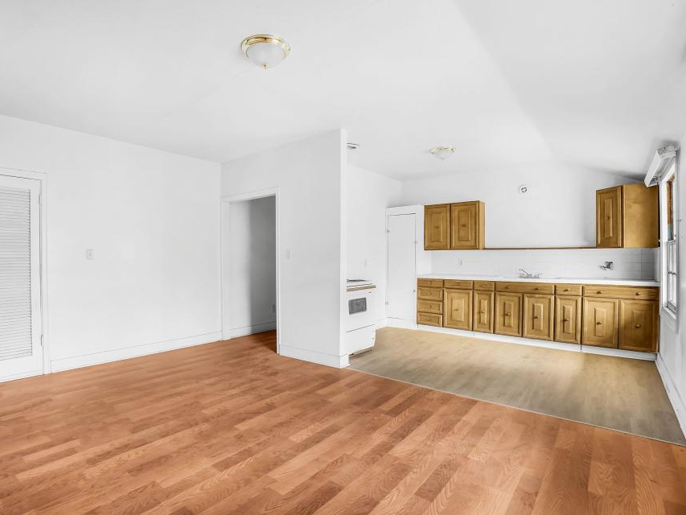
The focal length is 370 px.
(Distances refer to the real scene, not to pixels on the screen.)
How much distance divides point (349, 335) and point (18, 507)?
311cm

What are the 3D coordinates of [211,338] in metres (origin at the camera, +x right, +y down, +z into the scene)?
(-1.94, 1.18, 5.39)

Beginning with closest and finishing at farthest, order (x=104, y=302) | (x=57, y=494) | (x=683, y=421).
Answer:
(x=57, y=494), (x=683, y=421), (x=104, y=302)

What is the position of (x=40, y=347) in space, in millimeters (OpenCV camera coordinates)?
(-3209, 950, 3828)

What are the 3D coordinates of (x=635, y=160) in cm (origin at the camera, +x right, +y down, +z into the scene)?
(327, -109, 435)

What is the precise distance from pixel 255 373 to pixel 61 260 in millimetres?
2472

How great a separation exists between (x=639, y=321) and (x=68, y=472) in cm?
573

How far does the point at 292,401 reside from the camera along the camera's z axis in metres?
3.22

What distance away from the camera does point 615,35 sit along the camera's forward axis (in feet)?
7.06

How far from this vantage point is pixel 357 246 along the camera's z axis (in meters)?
6.06

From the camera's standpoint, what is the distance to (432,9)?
2160 millimetres

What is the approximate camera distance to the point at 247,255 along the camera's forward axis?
585 cm

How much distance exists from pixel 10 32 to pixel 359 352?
4.31 m

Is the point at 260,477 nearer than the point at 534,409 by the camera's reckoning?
Yes

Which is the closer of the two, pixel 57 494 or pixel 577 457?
pixel 57 494

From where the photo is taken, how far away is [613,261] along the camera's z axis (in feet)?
17.4

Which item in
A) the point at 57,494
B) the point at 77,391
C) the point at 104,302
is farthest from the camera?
the point at 104,302

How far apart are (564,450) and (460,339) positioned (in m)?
3.20

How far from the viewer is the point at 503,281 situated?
5.52 meters

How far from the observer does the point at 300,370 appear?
13.3ft

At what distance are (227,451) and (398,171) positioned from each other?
199 inches

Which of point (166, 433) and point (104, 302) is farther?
point (104, 302)

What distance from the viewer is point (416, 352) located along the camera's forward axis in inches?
193
